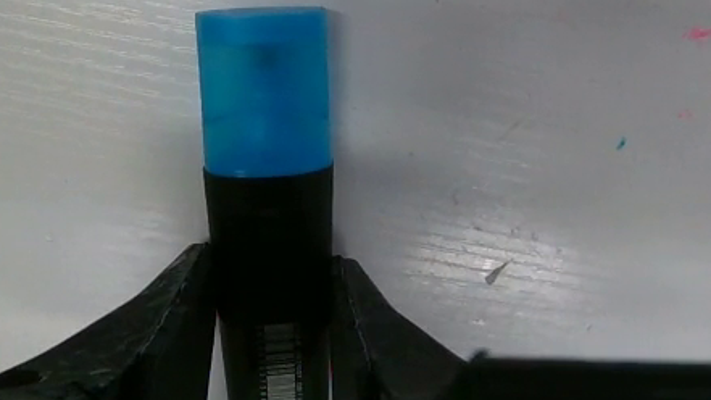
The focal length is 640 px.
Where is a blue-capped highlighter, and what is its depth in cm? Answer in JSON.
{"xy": [263, 73], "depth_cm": 12.1}
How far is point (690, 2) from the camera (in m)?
0.134
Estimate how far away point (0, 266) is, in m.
0.151
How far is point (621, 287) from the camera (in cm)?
15.5
